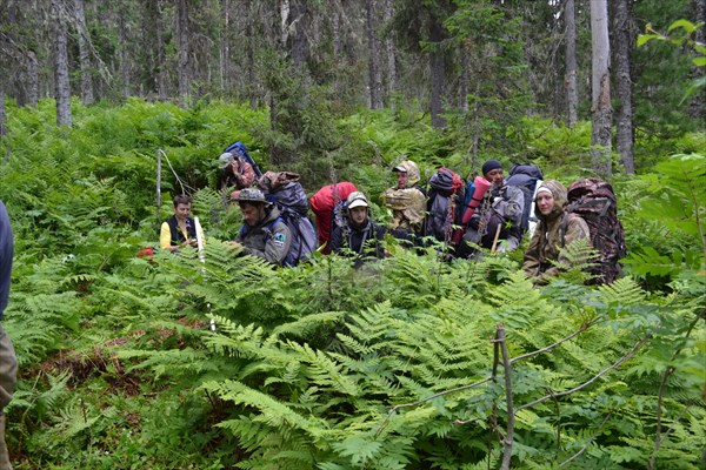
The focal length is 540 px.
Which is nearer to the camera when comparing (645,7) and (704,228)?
(704,228)

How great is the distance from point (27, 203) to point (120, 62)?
3555 cm

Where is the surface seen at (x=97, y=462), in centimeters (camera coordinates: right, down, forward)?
(-203, 181, 426)

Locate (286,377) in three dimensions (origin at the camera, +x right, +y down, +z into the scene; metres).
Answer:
(-0.48, 1.03, 3.85)

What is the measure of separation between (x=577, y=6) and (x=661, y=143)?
18131 mm

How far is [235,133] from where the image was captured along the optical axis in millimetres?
12586

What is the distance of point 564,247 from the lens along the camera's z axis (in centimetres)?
589

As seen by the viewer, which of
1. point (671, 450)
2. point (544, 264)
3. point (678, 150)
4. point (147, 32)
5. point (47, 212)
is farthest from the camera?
point (147, 32)

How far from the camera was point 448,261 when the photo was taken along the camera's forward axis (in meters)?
7.02

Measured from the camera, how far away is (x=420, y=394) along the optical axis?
3.36 metres

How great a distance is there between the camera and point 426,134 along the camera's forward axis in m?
14.7

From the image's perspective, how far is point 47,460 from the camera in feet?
14.2

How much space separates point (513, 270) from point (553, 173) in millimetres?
5916

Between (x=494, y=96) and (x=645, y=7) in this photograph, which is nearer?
(x=494, y=96)

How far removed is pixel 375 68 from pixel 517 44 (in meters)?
17.1

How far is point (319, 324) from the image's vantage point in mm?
4402

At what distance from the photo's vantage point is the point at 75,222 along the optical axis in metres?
9.27

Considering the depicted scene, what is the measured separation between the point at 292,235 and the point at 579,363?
148 inches

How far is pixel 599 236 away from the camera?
593 centimetres

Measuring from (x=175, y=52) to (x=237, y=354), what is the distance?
27.8 metres

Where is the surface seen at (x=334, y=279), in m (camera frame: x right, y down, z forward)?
(-0.15, 0.37, 4.53)

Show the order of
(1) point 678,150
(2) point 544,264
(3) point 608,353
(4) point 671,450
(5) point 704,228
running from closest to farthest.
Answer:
1. (5) point 704,228
2. (4) point 671,450
3. (3) point 608,353
4. (2) point 544,264
5. (1) point 678,150

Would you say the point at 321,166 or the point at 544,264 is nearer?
the point at 544,264
